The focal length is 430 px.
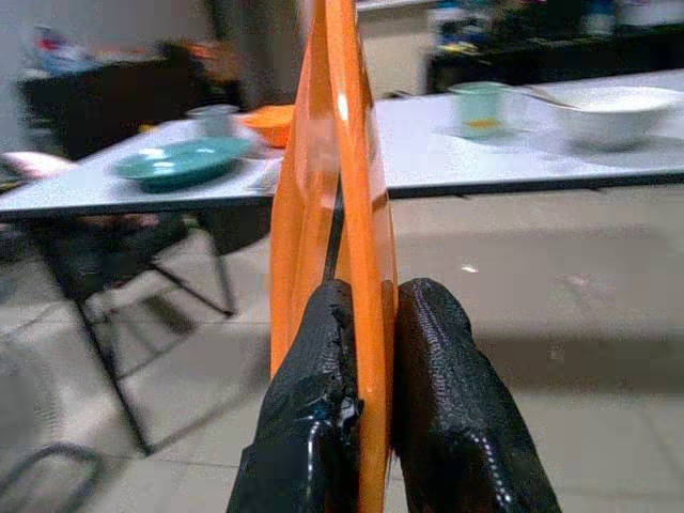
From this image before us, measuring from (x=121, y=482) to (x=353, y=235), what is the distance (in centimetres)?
115.6

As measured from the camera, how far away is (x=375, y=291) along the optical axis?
7.1 cm

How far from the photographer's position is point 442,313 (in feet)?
0.25

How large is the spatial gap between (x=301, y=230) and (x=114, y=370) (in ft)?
3.00

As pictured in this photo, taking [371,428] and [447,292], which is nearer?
[371,428]

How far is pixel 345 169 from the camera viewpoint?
0.242ft

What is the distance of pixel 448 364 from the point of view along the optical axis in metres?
0.06

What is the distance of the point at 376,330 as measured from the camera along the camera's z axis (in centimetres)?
6.8

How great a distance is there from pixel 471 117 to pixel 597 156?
0.690 feet

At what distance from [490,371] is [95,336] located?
3.207 ft

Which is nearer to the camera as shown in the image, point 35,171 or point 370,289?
point 370,289

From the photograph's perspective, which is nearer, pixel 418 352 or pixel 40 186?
pixel 418 352

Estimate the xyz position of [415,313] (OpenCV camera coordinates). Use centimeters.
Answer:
(1.3, 1.1, 7.6)

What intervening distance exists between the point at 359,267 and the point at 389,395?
21mm

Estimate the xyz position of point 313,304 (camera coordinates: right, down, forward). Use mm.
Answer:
(-5, 9, 79)

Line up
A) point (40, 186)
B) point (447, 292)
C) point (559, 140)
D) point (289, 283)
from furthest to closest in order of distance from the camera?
point (40, 186), point (559, 140), point (289, 283), point (447, 292)

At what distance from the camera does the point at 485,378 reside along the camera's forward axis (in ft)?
0.21

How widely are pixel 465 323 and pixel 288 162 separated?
0.429 feet

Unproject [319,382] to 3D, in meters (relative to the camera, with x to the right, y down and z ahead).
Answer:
(-0.003, 0.018, 0.062)

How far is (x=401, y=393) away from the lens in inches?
2.72

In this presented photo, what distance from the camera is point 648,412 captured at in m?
0.96

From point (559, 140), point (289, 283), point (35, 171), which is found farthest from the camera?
point (35, 171)

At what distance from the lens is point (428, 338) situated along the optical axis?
70 mm
